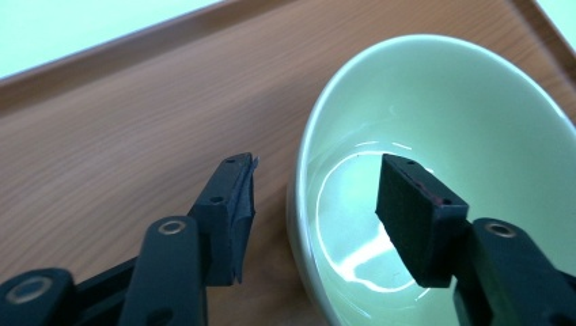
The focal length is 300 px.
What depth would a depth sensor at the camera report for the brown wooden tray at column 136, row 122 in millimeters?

That's 131 mm.

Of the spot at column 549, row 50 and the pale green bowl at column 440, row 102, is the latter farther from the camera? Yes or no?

no

